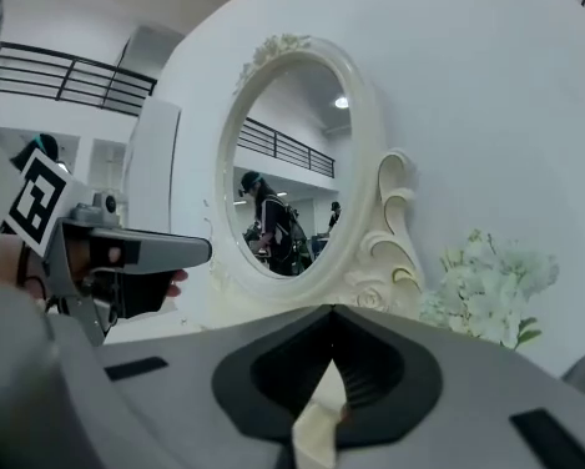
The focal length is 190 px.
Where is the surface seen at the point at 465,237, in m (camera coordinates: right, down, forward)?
(0.238, 0.012, 0.196)

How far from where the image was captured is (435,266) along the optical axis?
0.226m

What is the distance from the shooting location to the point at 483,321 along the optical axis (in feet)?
0.548

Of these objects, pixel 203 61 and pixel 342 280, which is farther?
pixel 203 61

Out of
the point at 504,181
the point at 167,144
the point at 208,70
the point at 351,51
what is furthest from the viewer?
the point at 167,144

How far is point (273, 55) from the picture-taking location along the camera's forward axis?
0.336 m

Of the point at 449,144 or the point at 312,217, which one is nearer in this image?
the point at 449,144

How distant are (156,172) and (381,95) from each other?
975 millimetres

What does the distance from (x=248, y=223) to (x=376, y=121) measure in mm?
375

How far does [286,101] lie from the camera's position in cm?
37.2

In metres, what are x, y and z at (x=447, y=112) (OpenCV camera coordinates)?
(0.225, -0.179, 0.185)

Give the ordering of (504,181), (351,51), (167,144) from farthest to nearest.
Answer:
1. (167,144)
2. (351,51)
3. (504,181)

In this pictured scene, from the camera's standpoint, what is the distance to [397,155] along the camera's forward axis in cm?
22.3

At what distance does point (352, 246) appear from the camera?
11.47 inches

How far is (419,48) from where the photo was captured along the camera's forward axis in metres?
0.181

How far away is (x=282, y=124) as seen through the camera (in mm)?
393

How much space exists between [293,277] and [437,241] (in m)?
0.273

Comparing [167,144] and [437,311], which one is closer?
[437,311]

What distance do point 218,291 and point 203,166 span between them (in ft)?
1.310

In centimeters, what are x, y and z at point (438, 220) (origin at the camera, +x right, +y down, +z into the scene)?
(20.7, -1.6, 21.9)

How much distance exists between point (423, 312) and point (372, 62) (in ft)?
1.429

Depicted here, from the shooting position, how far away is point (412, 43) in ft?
0.608

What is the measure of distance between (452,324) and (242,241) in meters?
0.490
